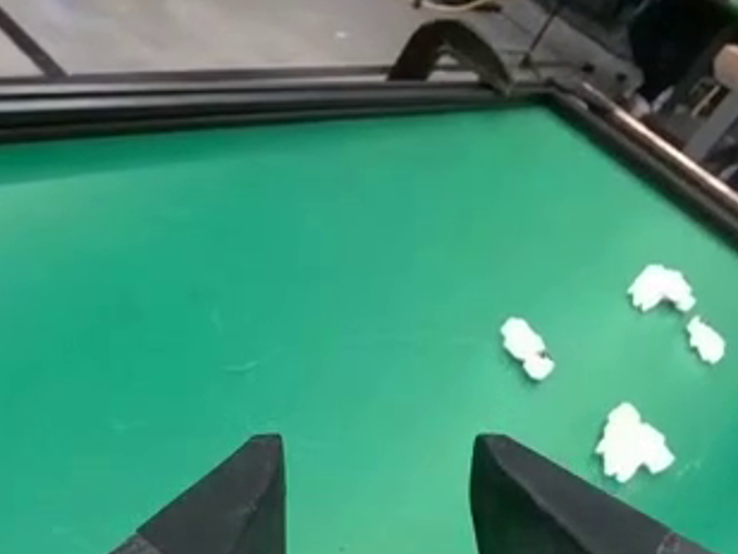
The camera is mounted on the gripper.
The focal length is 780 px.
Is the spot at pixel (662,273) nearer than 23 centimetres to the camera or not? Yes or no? No
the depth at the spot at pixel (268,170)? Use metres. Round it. Estimated at 0.43 metres.
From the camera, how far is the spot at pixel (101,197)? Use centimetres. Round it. 34 centimetres, roughly.
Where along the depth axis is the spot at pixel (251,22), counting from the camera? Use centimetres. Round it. Maybe 286 centimetres.
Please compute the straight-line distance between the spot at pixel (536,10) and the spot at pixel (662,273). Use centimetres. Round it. Looks like 385 centimetres.
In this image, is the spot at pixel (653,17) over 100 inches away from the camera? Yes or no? Yes
